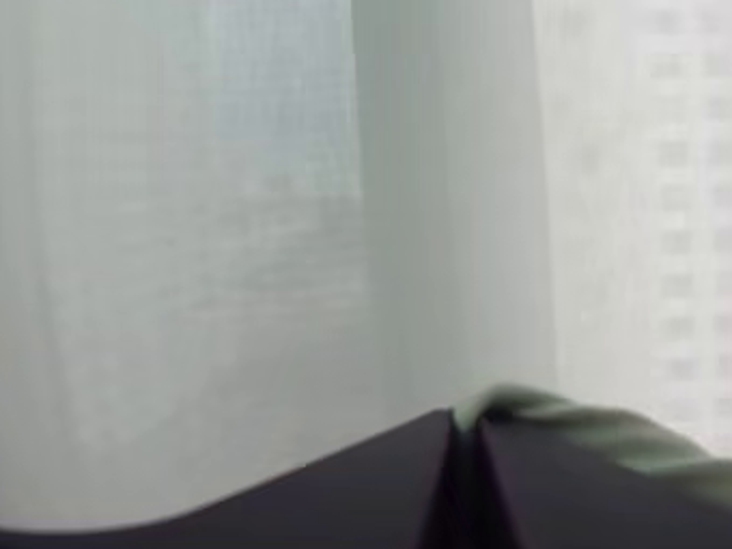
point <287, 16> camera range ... 20 inches
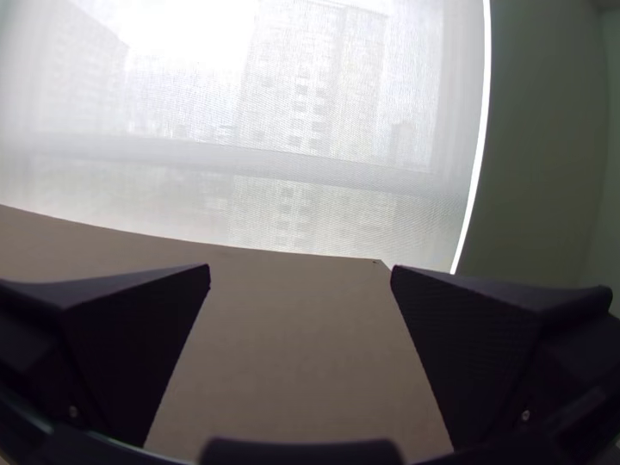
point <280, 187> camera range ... 24 inches
